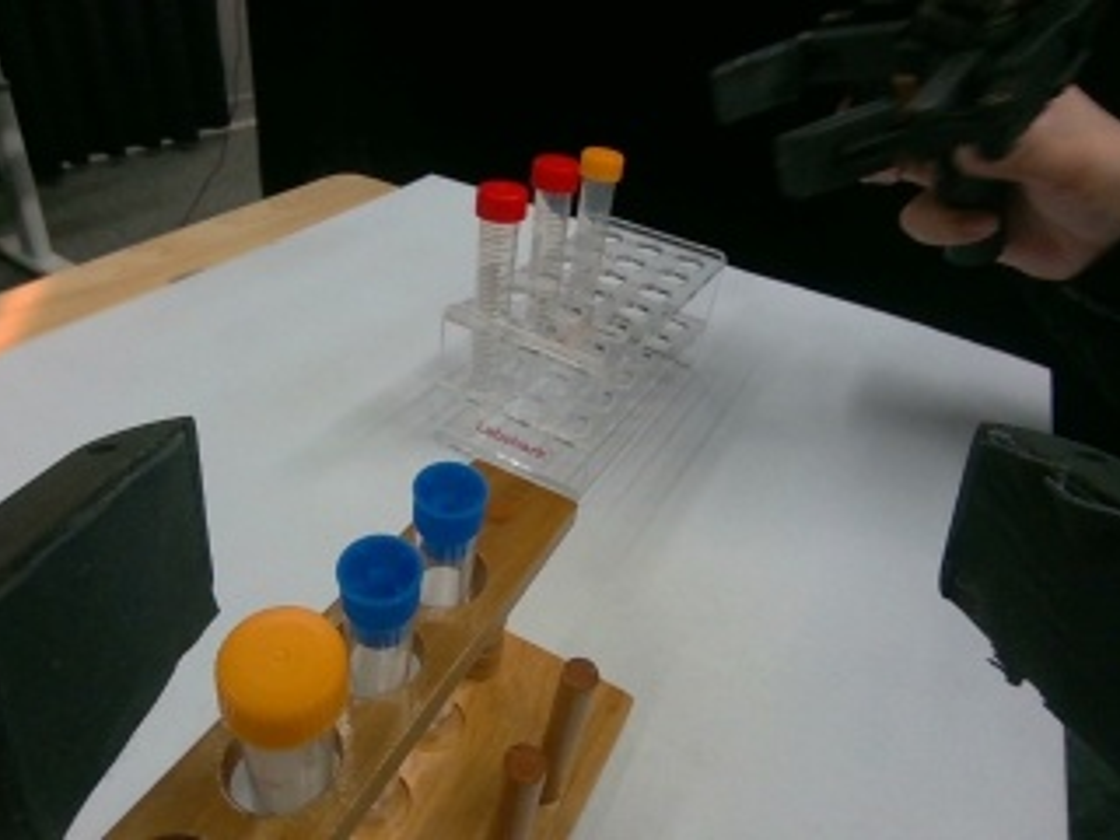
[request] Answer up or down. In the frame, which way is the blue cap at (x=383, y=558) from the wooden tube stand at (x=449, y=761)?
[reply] Up.
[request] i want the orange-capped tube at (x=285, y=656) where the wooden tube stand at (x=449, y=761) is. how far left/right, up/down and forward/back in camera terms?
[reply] 0.7 in to the right, then 2.5 in down, then 4.1 in forward.
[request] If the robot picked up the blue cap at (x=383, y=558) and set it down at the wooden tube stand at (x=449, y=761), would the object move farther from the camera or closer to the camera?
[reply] Farther.
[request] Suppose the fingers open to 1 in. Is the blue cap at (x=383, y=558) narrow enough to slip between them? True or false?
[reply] True.
